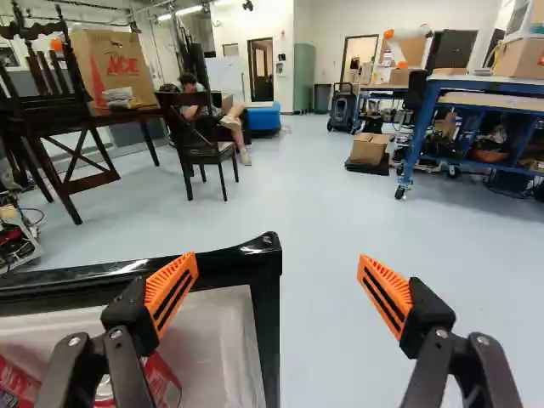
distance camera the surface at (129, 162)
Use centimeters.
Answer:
Approx. 287cm.
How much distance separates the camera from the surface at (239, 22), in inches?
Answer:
Approx. 240in.
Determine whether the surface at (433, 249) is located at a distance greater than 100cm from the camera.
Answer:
Yes.
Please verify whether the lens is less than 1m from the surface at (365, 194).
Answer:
No.
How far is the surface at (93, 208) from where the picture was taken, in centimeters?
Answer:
Approx. 182cm.
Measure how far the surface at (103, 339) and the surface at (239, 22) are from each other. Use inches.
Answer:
Approx. 335in.
